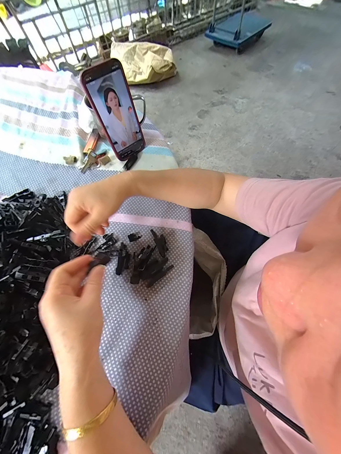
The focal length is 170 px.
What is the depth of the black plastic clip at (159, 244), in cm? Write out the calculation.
Edge pixels: (152, 229), (163, 257)
Actual span parallel to the image plane ~ 5.5 cm
Span in pixels = sqrt((163 - 152)**2 + (257 - 229)**2) = 30 px
Distance = focal length * actual span / span in pixels = 170 * 5.5 / 30 = 31.2 cm
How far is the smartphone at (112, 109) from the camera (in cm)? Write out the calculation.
Edge pixels: (98, 63), (136, 153)
Actual span parallel to the image plane ~ 18.9 cm
Span in pixels = sqrt((136 - 98)**2 + (153 - 63)**2) = 98 px
Distance = focal length * actual span / span in pixels = 170 * 18.9 / 98 = 32.8 cm
